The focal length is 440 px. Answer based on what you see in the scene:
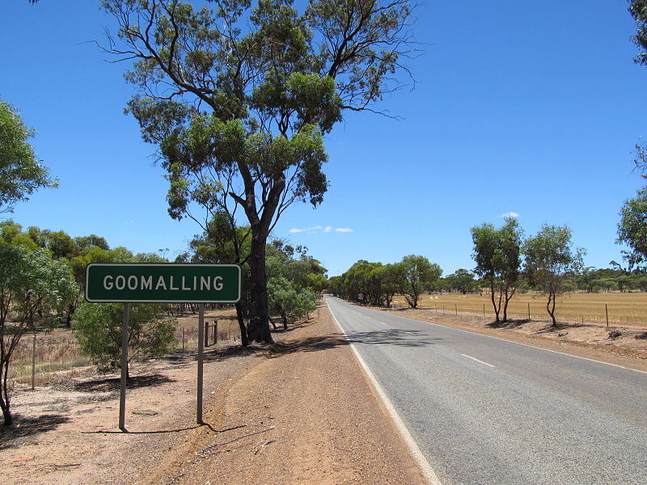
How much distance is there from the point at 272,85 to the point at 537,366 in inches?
622

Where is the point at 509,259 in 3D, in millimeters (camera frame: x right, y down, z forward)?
(13204, 1237, 31344)

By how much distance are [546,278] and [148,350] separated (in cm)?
2377

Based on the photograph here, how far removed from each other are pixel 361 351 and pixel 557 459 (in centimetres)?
1129

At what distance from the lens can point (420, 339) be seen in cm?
1970

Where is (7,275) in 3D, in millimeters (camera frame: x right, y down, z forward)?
(-4584, 475, 6395)

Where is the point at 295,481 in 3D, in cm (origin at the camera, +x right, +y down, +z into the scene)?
(-28, 240, 443)

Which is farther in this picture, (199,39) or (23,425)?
(199,39)

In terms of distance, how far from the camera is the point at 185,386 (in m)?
11.1

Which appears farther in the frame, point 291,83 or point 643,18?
point 291,83

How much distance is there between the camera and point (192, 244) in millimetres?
38719

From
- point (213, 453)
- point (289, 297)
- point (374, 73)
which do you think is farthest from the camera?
point (289, 297)

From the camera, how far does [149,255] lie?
1195cm

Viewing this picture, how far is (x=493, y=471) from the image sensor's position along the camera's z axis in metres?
4.59

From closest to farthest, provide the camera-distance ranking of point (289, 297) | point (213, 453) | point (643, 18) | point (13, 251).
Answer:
point (213, 453) → point (13, 251) → point (643, 18) → point (289, 297)

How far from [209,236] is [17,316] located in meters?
16.6

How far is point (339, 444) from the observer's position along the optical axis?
551cm

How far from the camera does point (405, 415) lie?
6844 millimetres

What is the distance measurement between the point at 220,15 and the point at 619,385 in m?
21.4

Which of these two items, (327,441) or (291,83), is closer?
(327,441)

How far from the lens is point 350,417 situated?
680cm

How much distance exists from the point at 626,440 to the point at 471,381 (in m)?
4.06

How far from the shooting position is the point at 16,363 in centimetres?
1694
